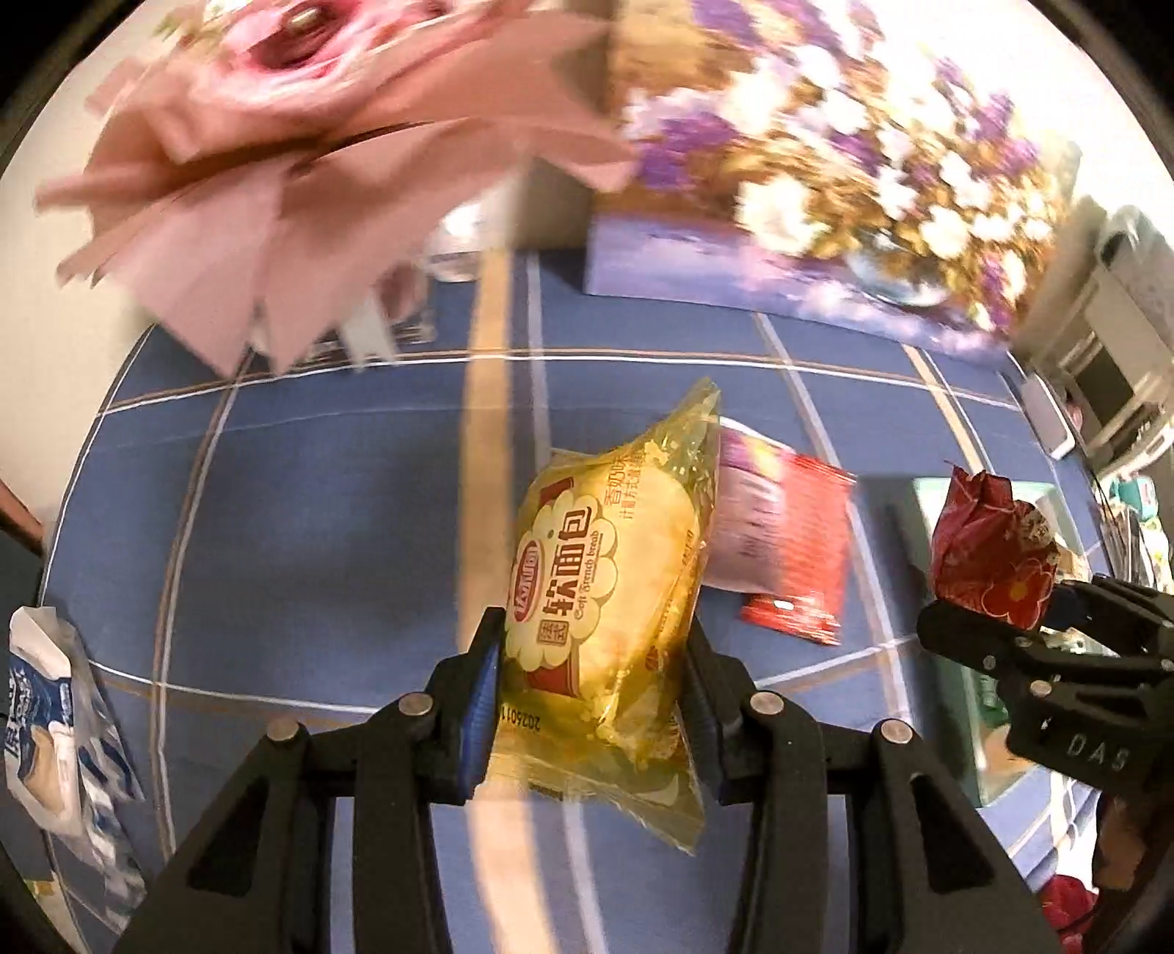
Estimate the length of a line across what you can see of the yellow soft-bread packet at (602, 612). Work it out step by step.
True size ≈ 4.2 cm
Edge pixels: (507, 608), (692, 616)
Apparent size = √((692 - 507)² + (616 - 608)²) = 185 px
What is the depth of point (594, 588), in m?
0.09
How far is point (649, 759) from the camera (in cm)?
8.8
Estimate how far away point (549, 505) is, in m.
0.10
